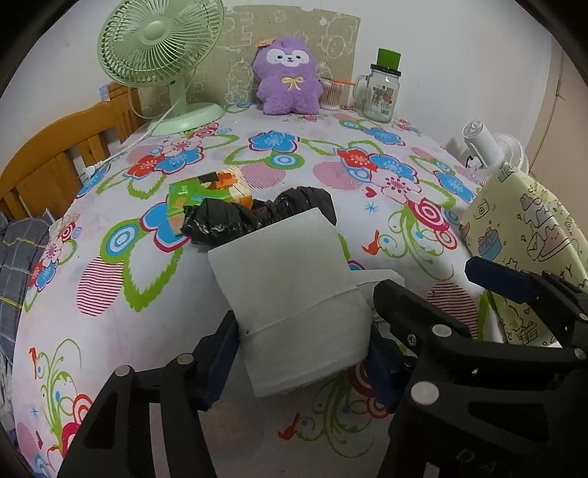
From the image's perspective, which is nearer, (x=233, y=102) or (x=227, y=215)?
(x=227, y=215)

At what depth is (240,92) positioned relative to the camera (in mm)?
446

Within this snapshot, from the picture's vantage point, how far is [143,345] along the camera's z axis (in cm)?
11.4

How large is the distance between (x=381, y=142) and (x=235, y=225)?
1.064ft

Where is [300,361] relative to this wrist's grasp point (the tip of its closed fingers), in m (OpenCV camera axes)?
(0.002, 0.013, -0.034)

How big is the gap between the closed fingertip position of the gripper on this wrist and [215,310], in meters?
0.052

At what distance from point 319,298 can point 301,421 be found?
0.229 feet

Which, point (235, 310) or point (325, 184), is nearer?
point (235, 310)

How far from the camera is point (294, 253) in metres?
0.116

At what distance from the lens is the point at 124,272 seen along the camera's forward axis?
146 millimetres

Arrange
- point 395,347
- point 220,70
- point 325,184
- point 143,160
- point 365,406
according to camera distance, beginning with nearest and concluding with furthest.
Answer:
point 395,347 < point 365,406 < point 325,184 < point 143,160 < point 220,70

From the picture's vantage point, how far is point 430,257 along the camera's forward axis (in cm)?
17.7

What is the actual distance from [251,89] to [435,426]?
2.083 feet

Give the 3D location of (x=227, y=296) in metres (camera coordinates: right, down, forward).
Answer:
(-0.036, 0.021, 0.112)

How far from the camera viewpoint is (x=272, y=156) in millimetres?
266

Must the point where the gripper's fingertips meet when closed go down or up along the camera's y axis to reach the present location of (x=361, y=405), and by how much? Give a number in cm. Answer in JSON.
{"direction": "down", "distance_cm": 5.0}

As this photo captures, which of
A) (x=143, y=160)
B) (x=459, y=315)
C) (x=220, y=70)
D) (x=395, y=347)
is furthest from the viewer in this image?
(x=220, y=70)

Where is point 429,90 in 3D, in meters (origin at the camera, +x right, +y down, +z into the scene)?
(0.419, -0.526, 0.475)

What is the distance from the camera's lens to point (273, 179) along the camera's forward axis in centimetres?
23.1

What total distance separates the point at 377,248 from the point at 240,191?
12.2 centimetres

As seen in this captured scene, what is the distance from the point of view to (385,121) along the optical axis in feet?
1.405

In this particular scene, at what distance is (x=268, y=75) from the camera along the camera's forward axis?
0.348 m

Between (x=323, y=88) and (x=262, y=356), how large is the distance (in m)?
0.542

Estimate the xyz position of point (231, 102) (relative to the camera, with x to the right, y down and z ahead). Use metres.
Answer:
(-0.166, -0.393, 0.462)

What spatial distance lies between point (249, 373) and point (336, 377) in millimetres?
50

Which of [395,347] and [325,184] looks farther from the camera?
[325,184]

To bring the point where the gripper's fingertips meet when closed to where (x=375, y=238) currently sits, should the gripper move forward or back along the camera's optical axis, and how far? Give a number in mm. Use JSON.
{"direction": "forward", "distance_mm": 56}
